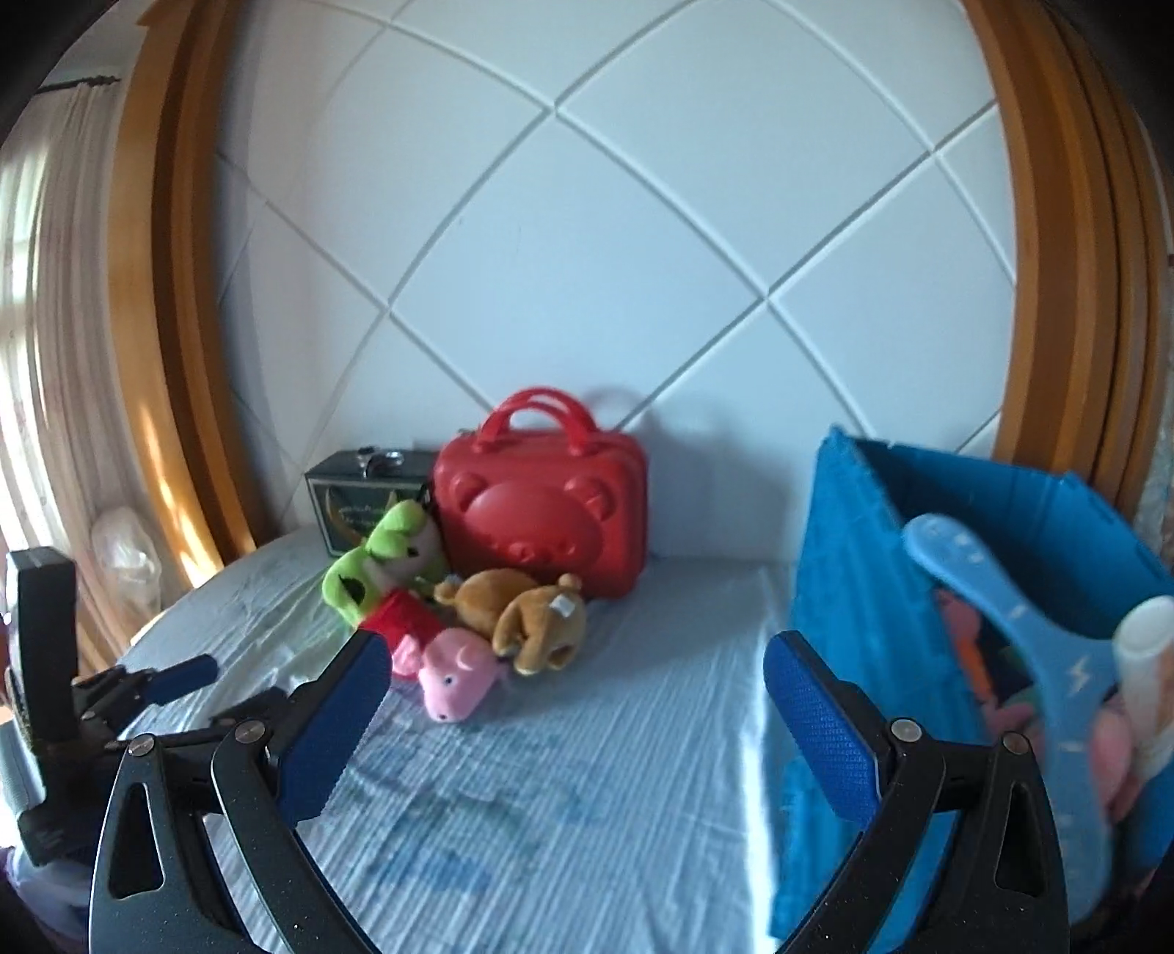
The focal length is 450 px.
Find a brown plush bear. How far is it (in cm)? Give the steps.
Position in the image: (544, 624)
Endpoints: (493, 635), (585, 617)
Size in pixels = sqrt((585 - 493)^2 + (635 - 617)^2) = 94 px
Physical size ≈ 11.2 cm
Distance from the camera = focal length * physical size / size in pixels = 450 * 11.2 / 94 = 53.6 cm
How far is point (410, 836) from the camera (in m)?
0.348
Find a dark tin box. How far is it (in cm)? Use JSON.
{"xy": [352, 488], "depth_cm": 70.7}
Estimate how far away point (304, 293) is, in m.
0.698
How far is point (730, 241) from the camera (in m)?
0.513
